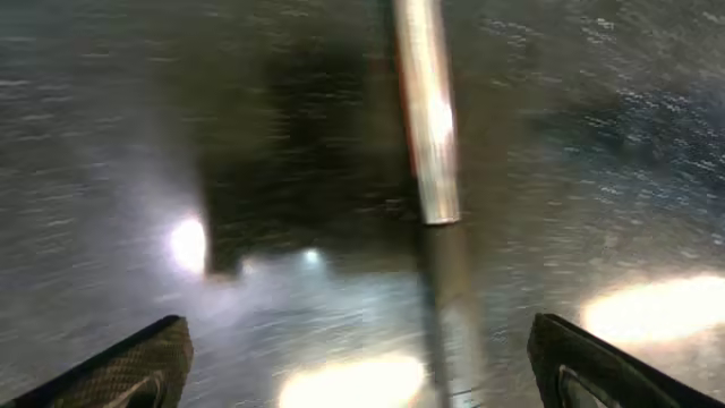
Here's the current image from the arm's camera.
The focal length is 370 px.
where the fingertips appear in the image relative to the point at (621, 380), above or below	above
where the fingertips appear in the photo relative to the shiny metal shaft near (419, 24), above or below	below
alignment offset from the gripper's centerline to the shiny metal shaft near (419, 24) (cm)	2 right, 7 up
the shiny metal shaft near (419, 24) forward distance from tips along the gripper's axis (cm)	8
